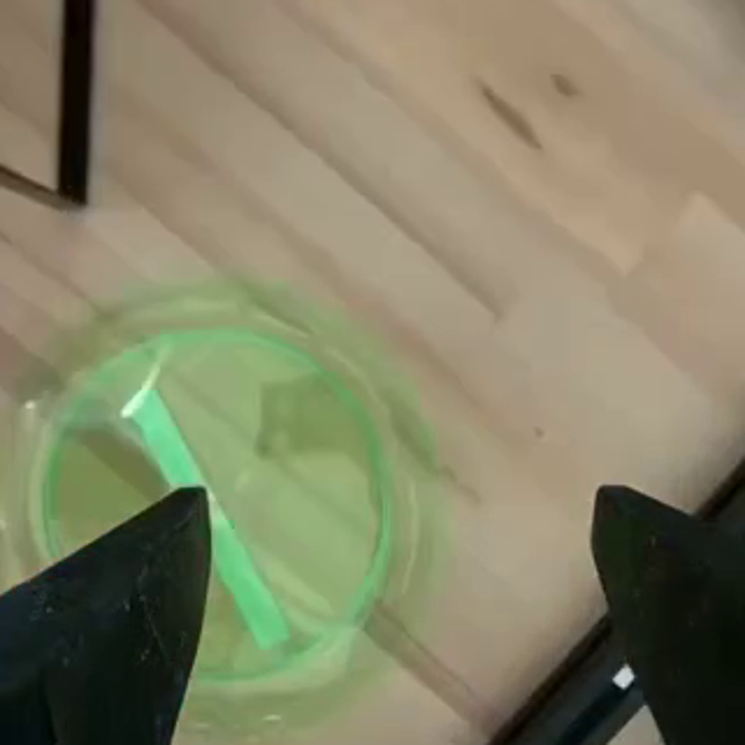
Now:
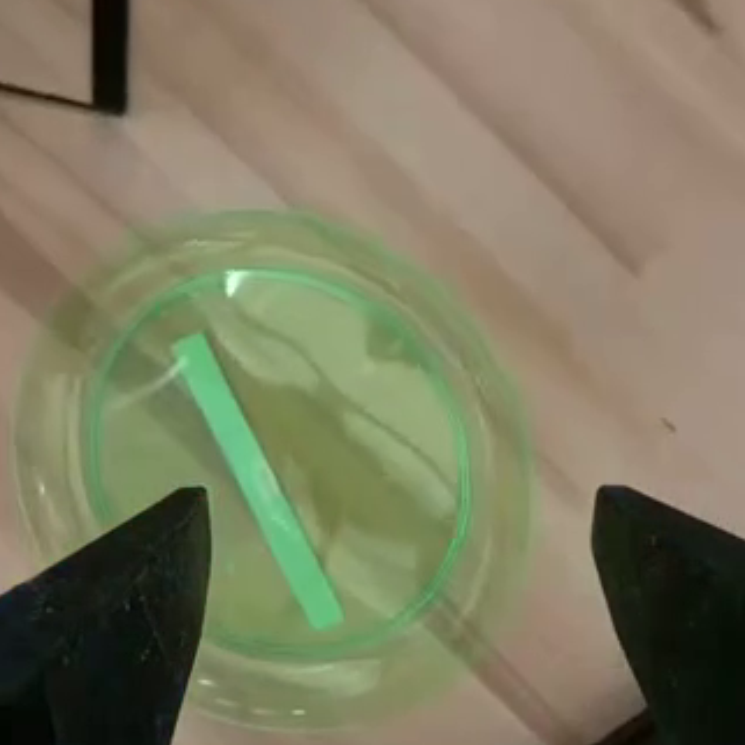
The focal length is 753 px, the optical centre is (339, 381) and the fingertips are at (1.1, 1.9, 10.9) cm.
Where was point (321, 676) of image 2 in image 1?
[266, 692]
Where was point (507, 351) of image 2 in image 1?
[408, 382]
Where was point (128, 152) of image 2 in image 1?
[87, 238]
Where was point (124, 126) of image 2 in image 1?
[84, 217]
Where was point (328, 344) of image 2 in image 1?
[264, 390]
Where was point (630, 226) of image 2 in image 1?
[492, 281]
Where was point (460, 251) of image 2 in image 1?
[365, 303]
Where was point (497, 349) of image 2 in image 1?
[400, 380]
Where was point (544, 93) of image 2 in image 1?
[421, 187]
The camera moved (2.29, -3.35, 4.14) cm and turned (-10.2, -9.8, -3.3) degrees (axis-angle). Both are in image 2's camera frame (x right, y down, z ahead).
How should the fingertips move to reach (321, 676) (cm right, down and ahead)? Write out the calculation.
Same point in image 1: (266, 692)
Lens distortion: small
With the camera's turn undone = (266, 692) rotated by (10.2, 9.8, 3.3) degrees = (383, 543)
Disparity in y = 543 - 676 = -133 px
Pixels from centre = 543 - 381 = 162 px
Depth = (focal length * move down - pixels from centre * move ahead) / disparity = (753 * (-3.35) - 162 * 4.14) / (-133) = (-2522.55 - 670.68) / (-133) = -3193.23 / (-133) = 24.0 cm
Right of the camera = (x - centre x) * depth / focal length = (321 - 339) * 24.0 / 753 = -0.6 cm
Down from the camera = (y - centre y) * depth / focal length = (676 - 381) * 24.0 / 753 = 9.4 cm
From the fingertips = (right, down, depth) - fingertips = (-0.6, 9.4, 24.0) - (1.1, 1.9, 10.9) = (-1.7, 7.5, 13.1) cm
If I closed now, would that point be between the fingertips? no
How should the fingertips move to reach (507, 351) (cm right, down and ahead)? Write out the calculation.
Same point in image 1: (408, 382)
Lens distortion: small
With the camera's turn undone = (408, 382) rotated by (10.2, 9.8, 3.3) degrees = (548, 252)
Disparity in y = 252 - 351 = -99 px
Pixels from centre = 252 - 381 = -129 px
Depth = (focal length * move down - pixels from centre * move ahead) / disparity = (753 * (-3.35) - (-129) * 4.14) / (-99) = (-2522.55 - (-534.06)) / (-99) = -1988.49 / (-99) = 20.1 cm
Right of the camera = (x - centre x) * depth / focal length = (507 - 339) * 20.1 / 753 = 4.5 cm
Down from the camera = (y - centre y) * depth / focal length = (351 - 381) * 20.1 / 753 = -0.8 cm
From the fingertips = (right, down, depth) - fingertips = (4.5, -0.8, 20.1) - (1.1, 1.9, 10.9) = (3.4, -2.7, 9.2) cm
If I closed now, would that point be between the fingertips? no
